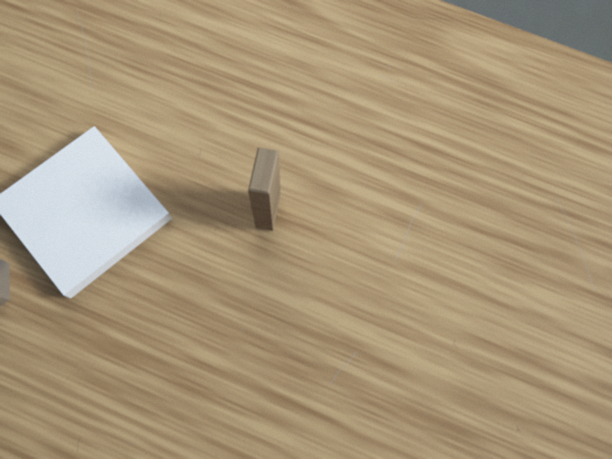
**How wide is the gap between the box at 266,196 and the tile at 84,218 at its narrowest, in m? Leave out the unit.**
0.04

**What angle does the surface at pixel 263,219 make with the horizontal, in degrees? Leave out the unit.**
90

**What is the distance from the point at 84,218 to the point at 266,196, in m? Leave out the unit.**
0.10

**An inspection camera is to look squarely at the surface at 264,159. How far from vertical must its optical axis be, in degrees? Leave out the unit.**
0

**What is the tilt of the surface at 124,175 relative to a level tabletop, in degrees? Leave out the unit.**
0

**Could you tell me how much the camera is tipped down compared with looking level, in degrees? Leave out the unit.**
74

